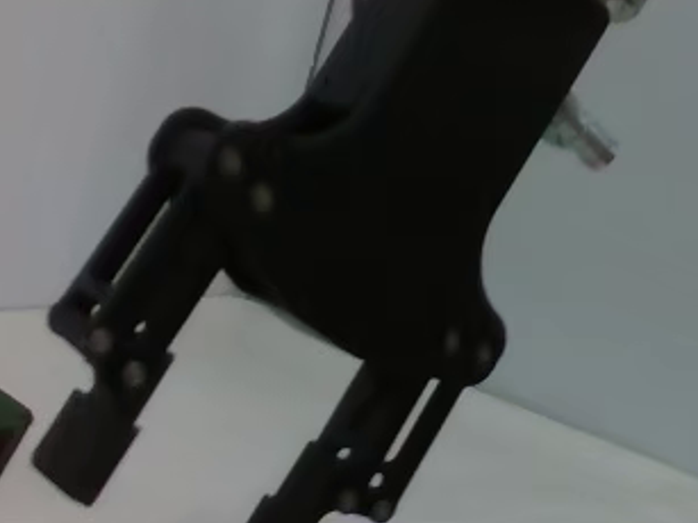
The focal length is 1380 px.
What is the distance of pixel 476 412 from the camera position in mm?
880

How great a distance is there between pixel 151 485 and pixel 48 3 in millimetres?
277

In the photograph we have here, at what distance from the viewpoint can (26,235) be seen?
784 millimetres

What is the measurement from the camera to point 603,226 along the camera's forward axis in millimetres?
914

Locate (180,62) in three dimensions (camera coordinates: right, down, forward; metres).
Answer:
(-0.101, -0.120, 0.852)

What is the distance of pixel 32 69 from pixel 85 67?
0.136 feet

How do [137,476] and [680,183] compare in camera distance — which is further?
[680,183]

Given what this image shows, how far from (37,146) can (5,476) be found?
0.254 meters

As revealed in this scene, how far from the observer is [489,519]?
673mm

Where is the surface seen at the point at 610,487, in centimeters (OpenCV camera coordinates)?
(15.2, 13.2, 79.6)

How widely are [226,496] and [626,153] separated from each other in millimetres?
423

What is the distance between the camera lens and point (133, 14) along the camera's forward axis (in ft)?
2.606

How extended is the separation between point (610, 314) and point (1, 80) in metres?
0.418

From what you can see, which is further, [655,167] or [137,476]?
[655,167]

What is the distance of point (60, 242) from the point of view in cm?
81.1

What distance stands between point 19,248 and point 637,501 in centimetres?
37.6

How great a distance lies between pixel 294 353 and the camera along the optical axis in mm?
899

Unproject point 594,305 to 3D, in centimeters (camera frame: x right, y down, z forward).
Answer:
(16.4, 3.0, 91.9)

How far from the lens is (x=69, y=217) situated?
81.1cm

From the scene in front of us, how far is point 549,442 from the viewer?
0.861 meters

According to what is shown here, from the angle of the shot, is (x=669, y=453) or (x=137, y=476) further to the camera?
(x=669, y=453)
